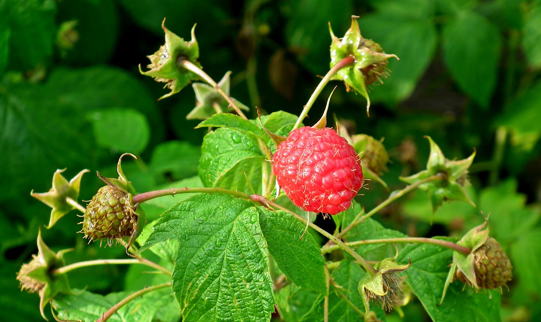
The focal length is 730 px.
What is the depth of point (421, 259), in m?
0.172
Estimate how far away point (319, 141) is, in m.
0.148
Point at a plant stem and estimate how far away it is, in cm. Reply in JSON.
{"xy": [403, 240], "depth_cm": 16.3}
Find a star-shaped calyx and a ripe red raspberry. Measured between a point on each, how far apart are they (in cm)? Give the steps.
Star-shaped calyx: at (362, 58), depth ≈ 16.3 cm
Ripe red raspberry: at (318, 170), depth ≈ 14.7 cm
Gap across the image ≈ 2.7 cm
Depth gap = 16.3 − 14.7 = 1.6 cm
Straight-line distance = √(gap across the image² + depth gap²) = √(2.7² + 1.6²) = 3.1 cm
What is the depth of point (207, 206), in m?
0.150
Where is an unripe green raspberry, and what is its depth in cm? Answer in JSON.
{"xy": [109, 215], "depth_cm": 14.3}
